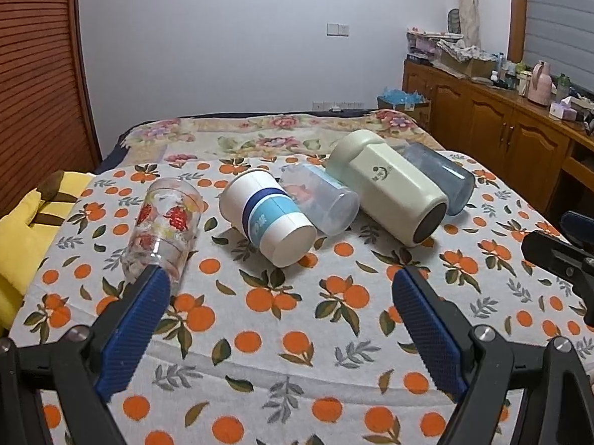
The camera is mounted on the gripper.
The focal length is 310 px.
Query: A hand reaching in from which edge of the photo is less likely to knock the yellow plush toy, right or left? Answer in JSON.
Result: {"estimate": "right"}
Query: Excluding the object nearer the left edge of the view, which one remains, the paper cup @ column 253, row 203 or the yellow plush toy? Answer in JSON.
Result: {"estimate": "the paper cup"}
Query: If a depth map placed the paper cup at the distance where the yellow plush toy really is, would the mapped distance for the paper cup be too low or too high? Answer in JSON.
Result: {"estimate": "too high"}
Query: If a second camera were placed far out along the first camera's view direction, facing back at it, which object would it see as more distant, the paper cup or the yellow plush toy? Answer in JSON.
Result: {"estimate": "the paper cup"}
